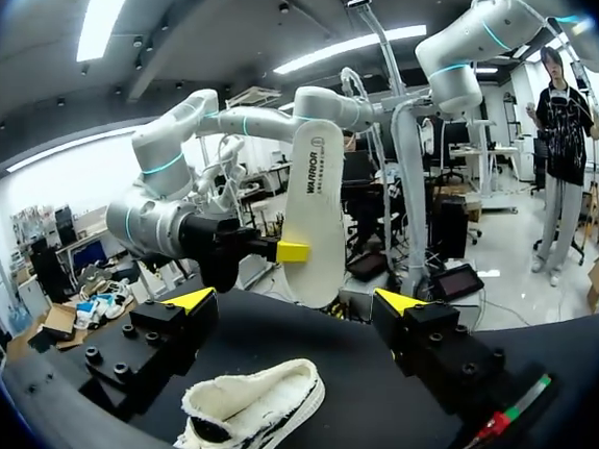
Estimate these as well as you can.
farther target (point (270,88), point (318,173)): point (270,88)
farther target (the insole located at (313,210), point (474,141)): point (474,141)
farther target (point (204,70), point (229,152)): point (204,70)
